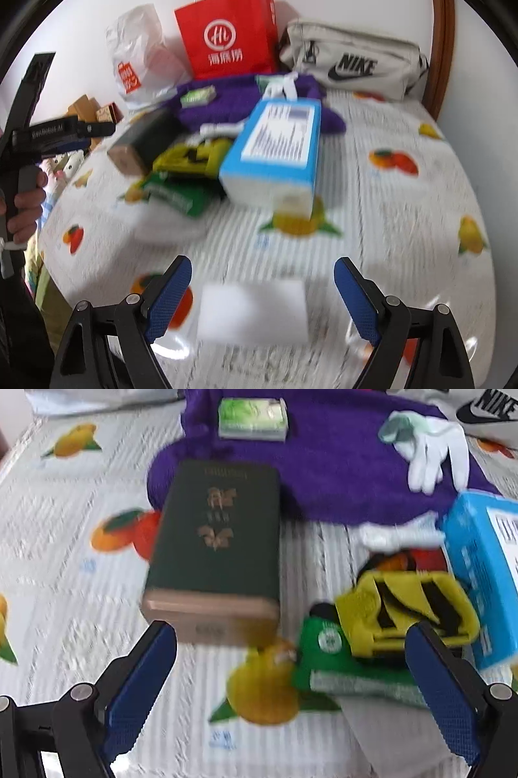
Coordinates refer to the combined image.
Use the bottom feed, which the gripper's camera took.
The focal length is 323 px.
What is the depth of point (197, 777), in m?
0.154
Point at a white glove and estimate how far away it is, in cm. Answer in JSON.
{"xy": [431, 446], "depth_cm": 32.6}
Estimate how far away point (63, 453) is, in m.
0.299
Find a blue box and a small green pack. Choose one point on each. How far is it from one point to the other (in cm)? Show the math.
Blue box: pixel (506, 577), depth ≈ 21.3 cm
Small green pack: pixel (251, 418), depth ≈ 33.2 cm
Offset in the image plane ≈ 26.9 cm
Depth offset = 33.2 - 21.3 = 11.9 cm
Total distance = √(offset in the image plane² + depth offset²) = √(26.9² + 11.9²) = 29.4 cm
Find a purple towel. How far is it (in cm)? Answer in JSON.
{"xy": [338, 446], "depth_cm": 36.3}
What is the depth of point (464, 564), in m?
0.261
